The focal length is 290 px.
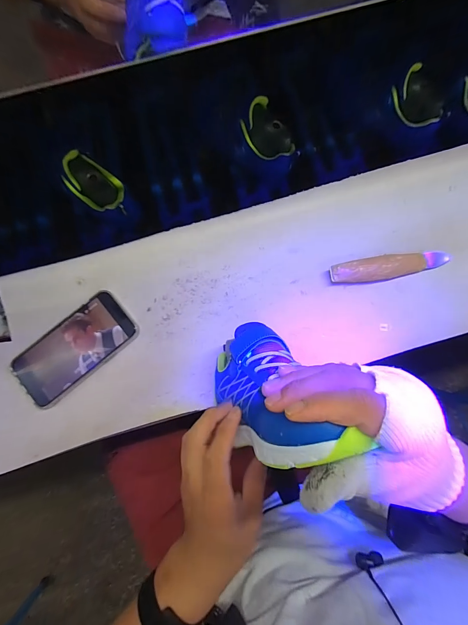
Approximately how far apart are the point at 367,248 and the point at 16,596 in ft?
5.168

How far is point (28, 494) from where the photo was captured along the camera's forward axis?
3.364 feet

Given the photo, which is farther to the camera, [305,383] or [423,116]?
[423,116]

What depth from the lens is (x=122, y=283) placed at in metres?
0.412

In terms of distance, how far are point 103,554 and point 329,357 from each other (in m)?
1.160

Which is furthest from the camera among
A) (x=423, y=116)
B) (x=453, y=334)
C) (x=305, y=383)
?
(x=423, y=116)

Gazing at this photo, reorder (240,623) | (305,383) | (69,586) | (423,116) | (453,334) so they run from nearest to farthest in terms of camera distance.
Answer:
1. (305,383)
2. (240,623)
3. (453,334)
4. (423,116)
5. (69,586)

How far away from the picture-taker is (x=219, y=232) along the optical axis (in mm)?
420

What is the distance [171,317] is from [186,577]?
276 mm

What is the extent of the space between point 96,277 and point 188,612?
0.385 meters

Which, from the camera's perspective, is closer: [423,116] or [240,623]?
[240,623]

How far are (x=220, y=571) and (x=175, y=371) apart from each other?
8.37 inches

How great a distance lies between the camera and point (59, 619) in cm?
93.2

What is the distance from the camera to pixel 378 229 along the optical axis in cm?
42.8

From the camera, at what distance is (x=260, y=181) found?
19.61 inches

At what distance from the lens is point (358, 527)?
0.343 metres

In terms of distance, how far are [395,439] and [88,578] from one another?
1.294 m

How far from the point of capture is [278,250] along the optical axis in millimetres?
417

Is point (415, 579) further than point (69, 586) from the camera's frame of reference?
No

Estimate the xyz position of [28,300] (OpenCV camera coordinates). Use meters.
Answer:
(-0.283, -0.016, 0.400)

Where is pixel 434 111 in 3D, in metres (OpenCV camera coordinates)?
(0.304, -0.304, 0.439)

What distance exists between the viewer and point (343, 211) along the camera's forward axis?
1.417 feet

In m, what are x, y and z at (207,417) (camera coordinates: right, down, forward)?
(-0.026, 0.103, 0.284)
